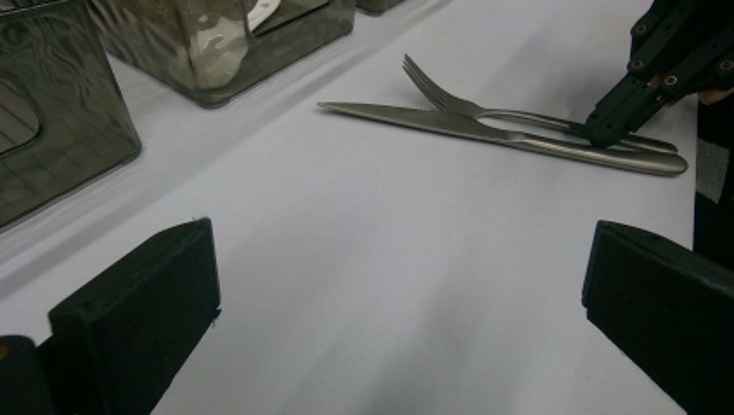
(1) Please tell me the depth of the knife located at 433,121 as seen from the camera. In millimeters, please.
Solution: 236 mm, roughly.
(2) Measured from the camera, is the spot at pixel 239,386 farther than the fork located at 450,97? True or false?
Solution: false
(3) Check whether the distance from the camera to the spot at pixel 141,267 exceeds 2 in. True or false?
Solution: true
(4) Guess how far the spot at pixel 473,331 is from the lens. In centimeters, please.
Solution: 15.6 cm or so.
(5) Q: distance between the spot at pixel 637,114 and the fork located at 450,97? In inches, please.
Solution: Roughly 4.3 in in a straight line.
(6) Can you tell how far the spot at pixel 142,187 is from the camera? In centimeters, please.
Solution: Around 18.1 cm.
